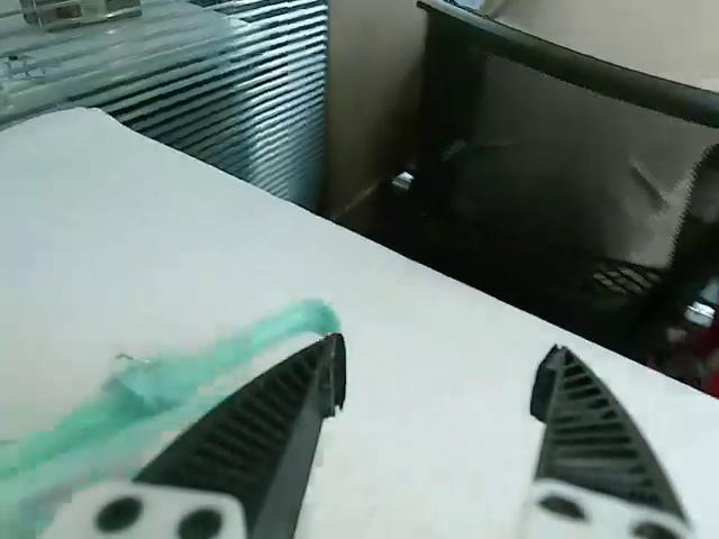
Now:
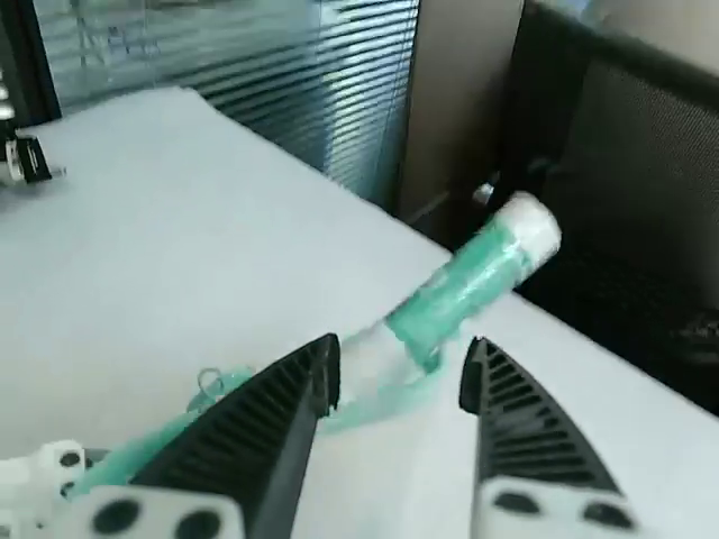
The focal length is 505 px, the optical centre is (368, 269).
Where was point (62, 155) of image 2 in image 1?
out of view
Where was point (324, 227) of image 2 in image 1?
[245, 230]
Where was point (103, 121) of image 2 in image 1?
[7, 148]
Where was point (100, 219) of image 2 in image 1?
[9, 246]
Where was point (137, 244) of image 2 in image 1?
[50, 266]
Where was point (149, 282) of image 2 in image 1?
[66, 303]
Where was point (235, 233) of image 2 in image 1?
[153, 245]
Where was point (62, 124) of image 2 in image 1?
out of view
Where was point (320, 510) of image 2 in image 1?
hidden
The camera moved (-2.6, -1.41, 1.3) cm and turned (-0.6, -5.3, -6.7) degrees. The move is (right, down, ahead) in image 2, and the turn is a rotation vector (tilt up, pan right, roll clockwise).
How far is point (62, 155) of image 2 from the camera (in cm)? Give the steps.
Match in image 1: out of view, so can't triangulate
Depth by eye ≈ 50.6 cm
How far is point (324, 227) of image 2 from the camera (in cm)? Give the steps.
Match in image 1: (245, 230)
Lens distortion: small
With the camera's turn undone = (245, 230) rotated by (0.6, 5.3, 6.7) degrees = (299, 214)
Disparity in x = 299 − 324 = -25 px
Pixels from centre = 299 − 368 = -69 px
Depth = (focal length × move right − pixels from centre × move ahead) ÷ disparity = (505 × (-2.6) − (-69) × 1.3) ÷ (-25) = (-1313 − (-89.7)) ÷ (-25) = -1223.3 ÷ (-25) = 48.9 cm
